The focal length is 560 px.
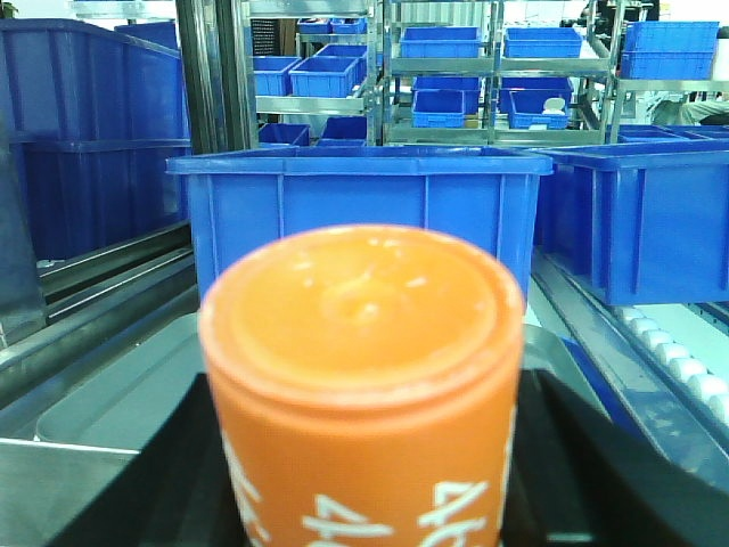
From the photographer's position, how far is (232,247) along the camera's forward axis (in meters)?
0.560

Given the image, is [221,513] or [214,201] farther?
[214,201]

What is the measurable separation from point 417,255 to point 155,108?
3.280ft

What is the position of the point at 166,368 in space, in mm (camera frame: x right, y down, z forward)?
(-165, 94, 471)

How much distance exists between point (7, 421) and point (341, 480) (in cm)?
43.6

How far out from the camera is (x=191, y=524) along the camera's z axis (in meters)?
0.072

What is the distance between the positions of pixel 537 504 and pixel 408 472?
2.2cm

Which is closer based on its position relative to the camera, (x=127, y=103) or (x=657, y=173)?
(x=657, y=173)

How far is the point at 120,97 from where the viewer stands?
0.893 meters

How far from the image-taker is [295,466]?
6.9cm

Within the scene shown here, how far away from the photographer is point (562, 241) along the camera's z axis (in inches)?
31.93

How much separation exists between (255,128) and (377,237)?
3.218ft

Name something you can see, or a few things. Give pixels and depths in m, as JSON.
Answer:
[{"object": "capacitor", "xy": [362, 343], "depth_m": 0.074}]

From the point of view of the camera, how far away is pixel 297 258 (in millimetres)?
91

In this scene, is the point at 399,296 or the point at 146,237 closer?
the point at 399,296

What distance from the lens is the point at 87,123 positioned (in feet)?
2.707

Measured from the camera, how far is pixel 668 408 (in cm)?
36.6

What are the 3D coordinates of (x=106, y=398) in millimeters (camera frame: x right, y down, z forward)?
(-188, 104, 412)
